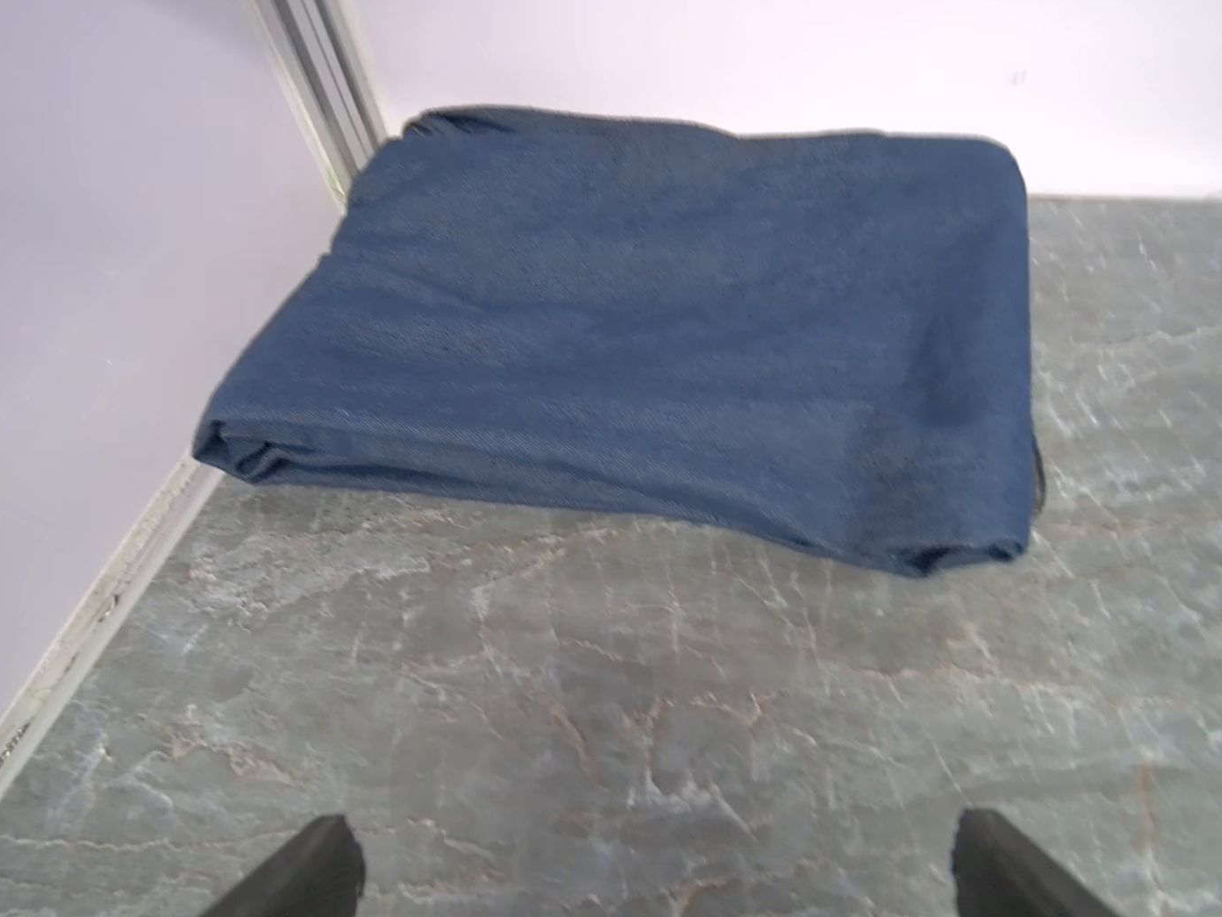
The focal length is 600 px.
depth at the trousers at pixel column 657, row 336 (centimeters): 25.8
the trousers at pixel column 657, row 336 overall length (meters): 0.308
